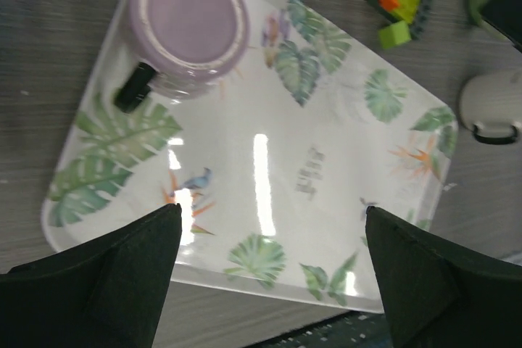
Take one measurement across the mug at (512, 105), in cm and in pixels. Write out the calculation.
Physical size ~ 9.7 cm
Edges: (506, 71), (518, 139)
Apparent size = sqrt((518 - 506)**2 + (139 - 71)**2) = 69 px
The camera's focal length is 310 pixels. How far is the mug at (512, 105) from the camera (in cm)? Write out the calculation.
Depth = focal length * physical size / apparent size = 310 * 9.7 / 69 = 43.6 cm
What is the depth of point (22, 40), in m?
0.243
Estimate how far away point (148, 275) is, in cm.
11.2
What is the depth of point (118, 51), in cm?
26.6
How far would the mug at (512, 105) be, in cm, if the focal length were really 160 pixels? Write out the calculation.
Depth = focal length * physical size / apparent size = 160 * 9.7 / 69 = 22.5 cm
